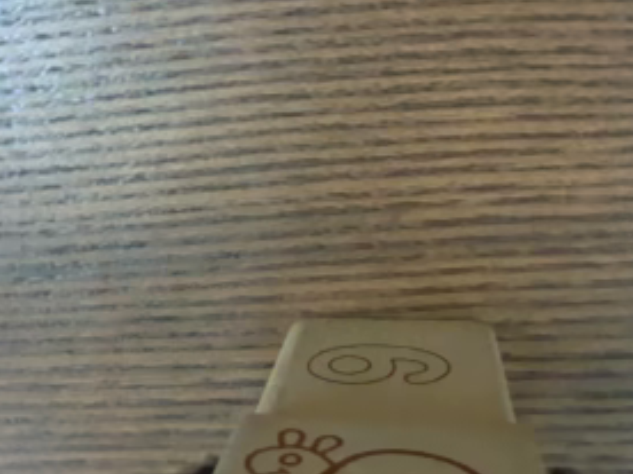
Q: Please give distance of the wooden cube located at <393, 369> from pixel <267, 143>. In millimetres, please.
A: 37
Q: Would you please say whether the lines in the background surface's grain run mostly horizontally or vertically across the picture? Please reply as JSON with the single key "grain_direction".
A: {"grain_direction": "horizontal"}
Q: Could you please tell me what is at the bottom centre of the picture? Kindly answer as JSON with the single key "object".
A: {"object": "pale wooden block with engraved outlines"}
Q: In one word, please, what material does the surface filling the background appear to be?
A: Wood
